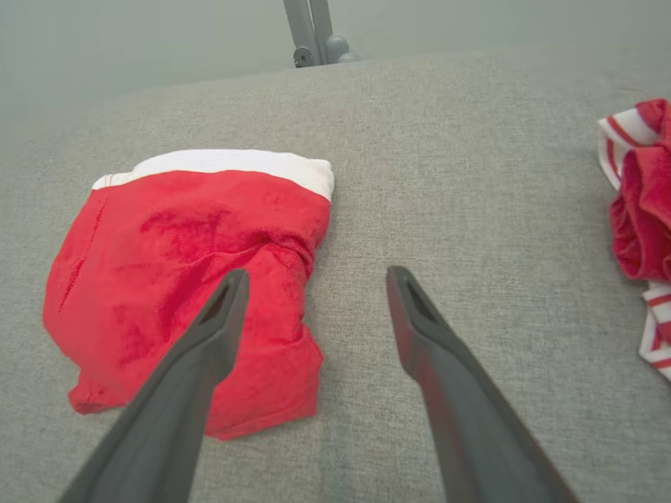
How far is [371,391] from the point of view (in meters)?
0.17

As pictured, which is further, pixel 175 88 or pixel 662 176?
pixel 175 88

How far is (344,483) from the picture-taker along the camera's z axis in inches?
6.18

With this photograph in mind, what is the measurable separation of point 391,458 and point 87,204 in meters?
0.24

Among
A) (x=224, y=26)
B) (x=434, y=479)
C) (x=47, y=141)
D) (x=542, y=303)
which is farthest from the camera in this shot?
(x=224, y=26)

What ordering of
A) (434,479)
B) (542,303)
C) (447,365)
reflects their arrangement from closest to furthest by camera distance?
(447,365), (434,479), (542,303)

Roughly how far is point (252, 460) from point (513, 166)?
229 millimetres

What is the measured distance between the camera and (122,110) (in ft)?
1.21

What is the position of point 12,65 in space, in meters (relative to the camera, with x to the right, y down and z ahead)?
(-0.739, -0.430, 0.698)

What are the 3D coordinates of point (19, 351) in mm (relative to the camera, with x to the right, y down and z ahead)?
(-220, 70, 216)

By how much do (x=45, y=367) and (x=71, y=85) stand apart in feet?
2.70

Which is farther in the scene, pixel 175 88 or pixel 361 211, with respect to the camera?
pixel 175 88

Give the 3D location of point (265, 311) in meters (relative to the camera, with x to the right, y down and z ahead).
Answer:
(-0.033, 0.029, 0.165)

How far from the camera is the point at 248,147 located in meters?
0.28

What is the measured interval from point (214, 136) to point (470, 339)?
0.839ft

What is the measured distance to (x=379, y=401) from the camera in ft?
0.56

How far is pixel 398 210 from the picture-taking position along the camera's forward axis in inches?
8.76

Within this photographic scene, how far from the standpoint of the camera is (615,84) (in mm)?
261

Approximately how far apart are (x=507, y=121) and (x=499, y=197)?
0.07 m

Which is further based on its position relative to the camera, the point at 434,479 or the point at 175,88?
the point at 175,88

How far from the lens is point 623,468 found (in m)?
0.15

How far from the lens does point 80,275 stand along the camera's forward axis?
189mm

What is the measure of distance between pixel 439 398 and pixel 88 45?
0.90 meters
